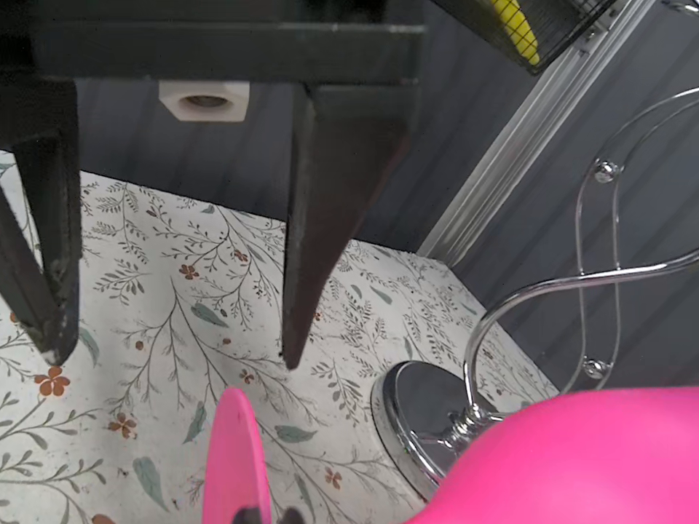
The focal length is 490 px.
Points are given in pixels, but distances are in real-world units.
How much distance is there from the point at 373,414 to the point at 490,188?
1.566ft

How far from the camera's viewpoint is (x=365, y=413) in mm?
398

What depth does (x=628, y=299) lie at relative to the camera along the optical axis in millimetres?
655

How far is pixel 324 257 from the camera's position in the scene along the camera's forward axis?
0.112 metres

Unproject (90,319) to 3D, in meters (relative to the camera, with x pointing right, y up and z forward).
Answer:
(-0.175, -0.036, 0.306)

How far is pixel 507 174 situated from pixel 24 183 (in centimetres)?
72.6

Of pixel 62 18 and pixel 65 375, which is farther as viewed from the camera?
pixel 65 375

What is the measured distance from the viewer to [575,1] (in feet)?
2.098

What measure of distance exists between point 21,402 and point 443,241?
0.671 meters

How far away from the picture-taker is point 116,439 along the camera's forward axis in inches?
10.01

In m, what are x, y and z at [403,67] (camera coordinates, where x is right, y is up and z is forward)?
(0.009, 0.032, 0.088)

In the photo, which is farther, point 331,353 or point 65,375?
point 331,353

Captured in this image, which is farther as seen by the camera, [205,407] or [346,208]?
[205,407]

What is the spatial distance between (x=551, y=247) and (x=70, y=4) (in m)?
0.729

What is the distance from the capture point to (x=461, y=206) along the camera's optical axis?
0.796m

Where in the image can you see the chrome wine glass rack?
[618,252]

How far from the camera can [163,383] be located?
30.1cm

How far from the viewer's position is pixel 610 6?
2.214 feet
